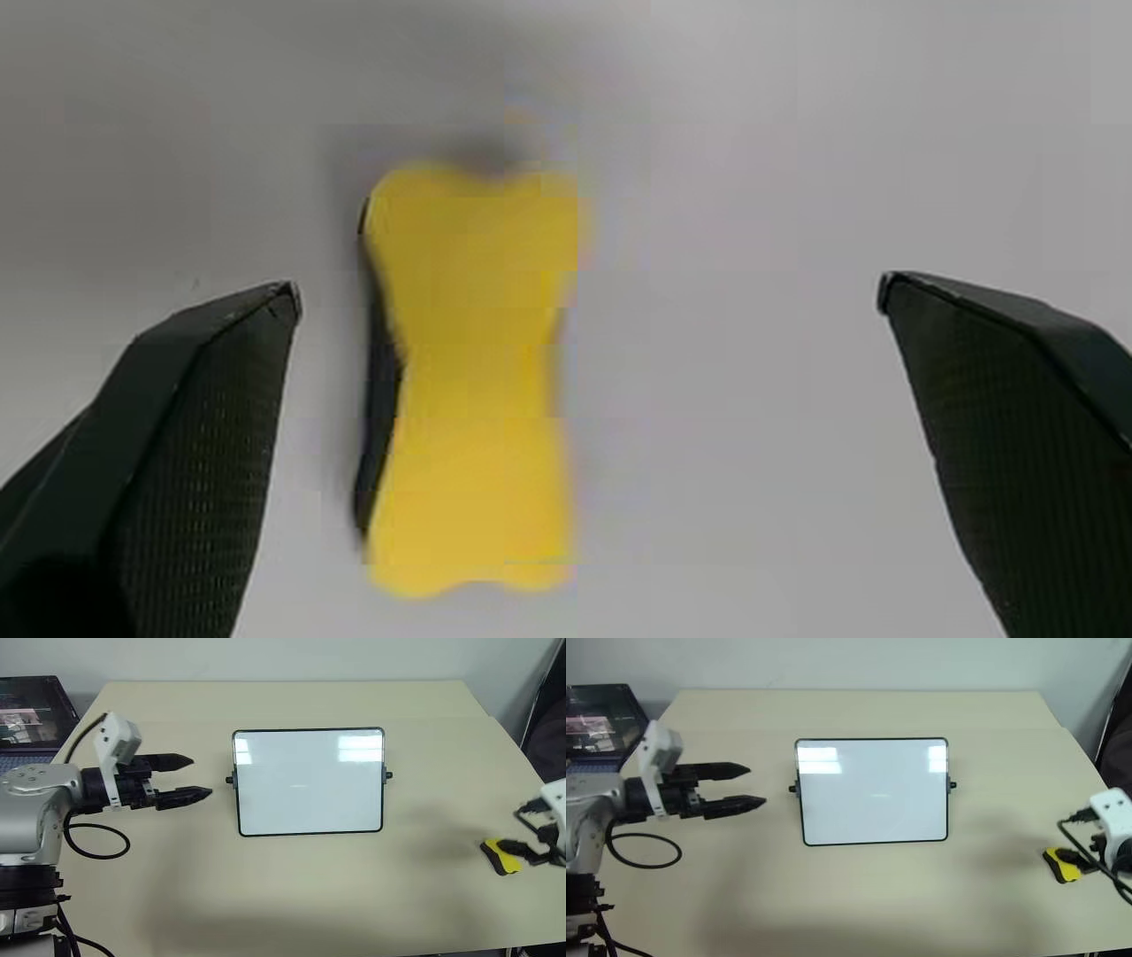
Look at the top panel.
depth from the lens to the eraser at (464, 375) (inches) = 6.2
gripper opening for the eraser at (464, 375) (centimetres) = 3.5
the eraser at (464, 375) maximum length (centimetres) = 7.4
